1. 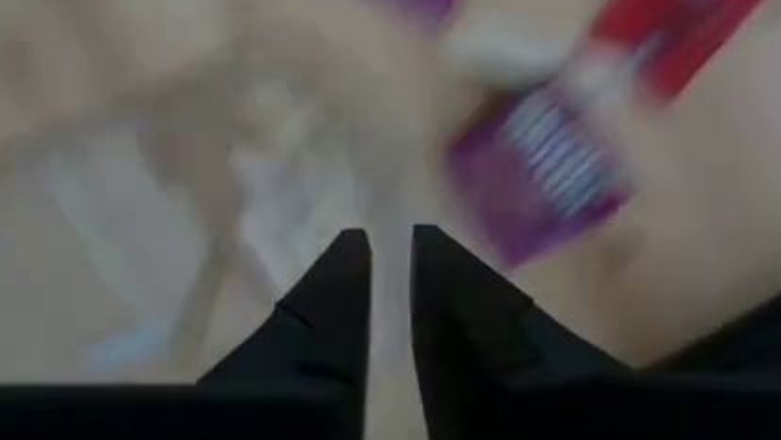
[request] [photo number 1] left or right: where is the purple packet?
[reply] right
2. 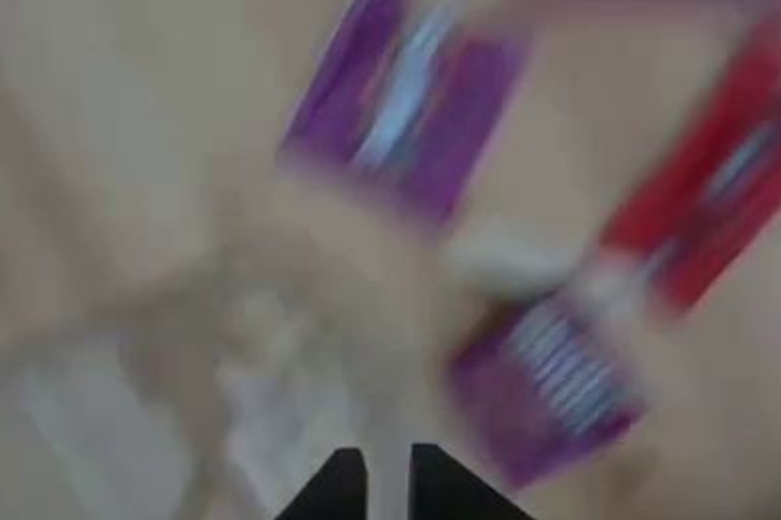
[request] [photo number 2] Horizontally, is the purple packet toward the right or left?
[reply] right
